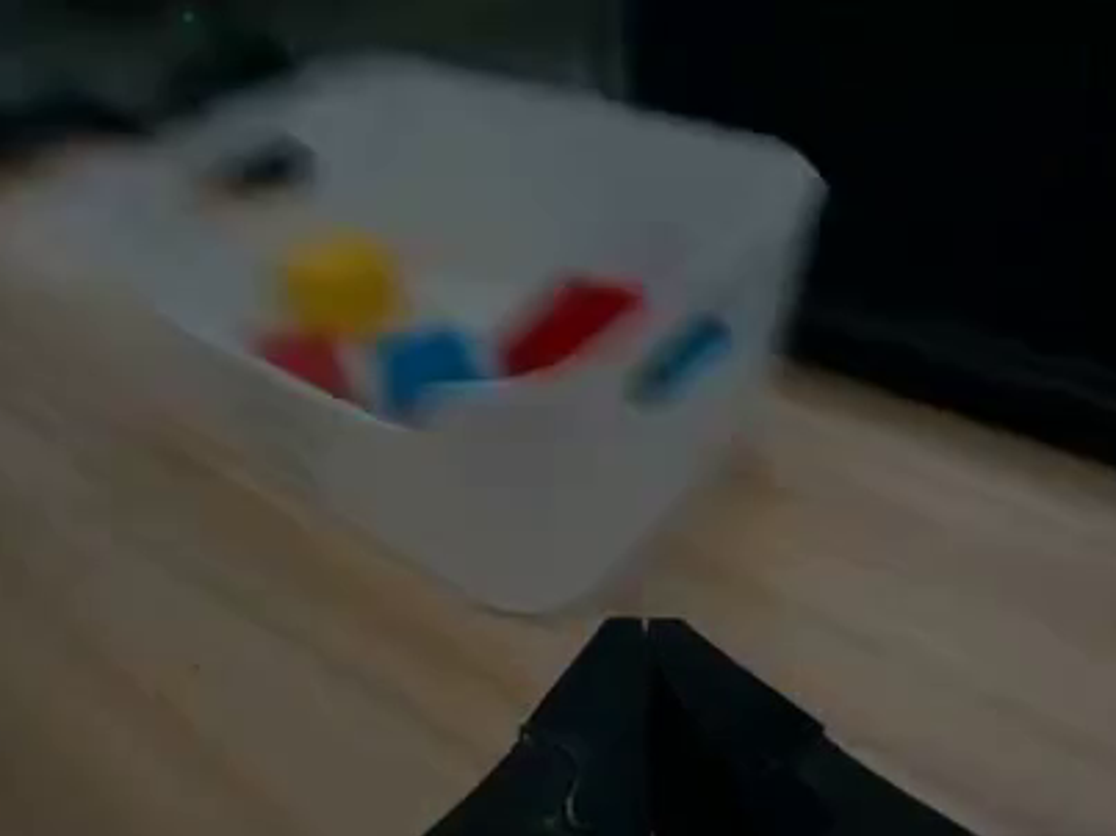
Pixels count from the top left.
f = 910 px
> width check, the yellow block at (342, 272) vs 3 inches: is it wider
No.
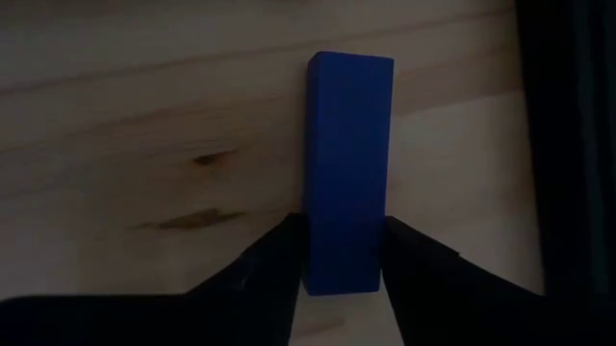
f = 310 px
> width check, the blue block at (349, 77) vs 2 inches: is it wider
No.
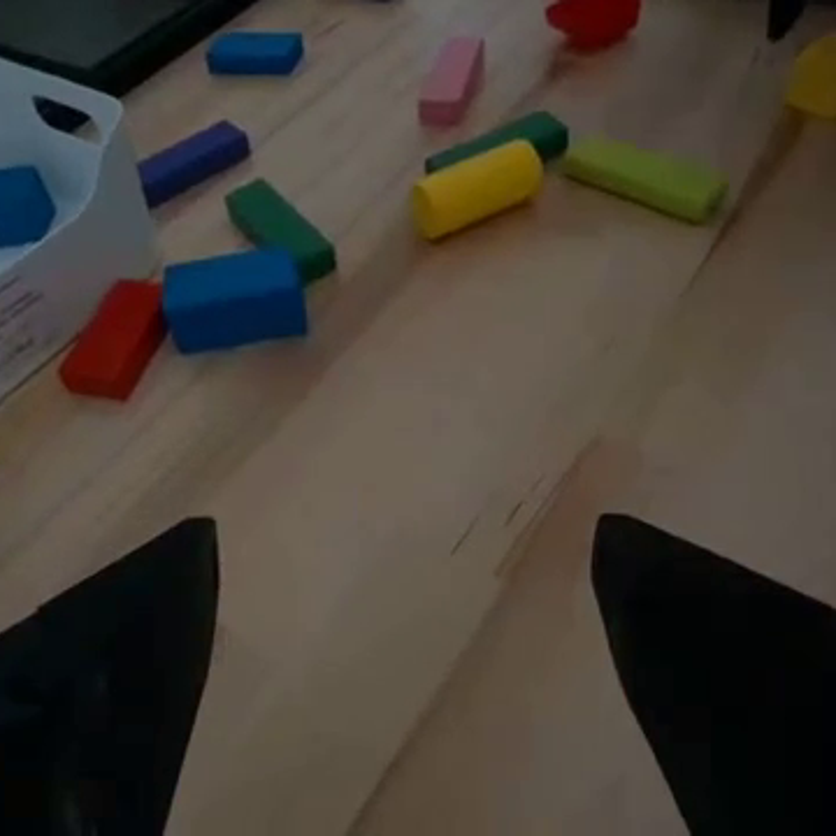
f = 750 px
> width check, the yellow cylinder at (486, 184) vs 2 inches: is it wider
No.
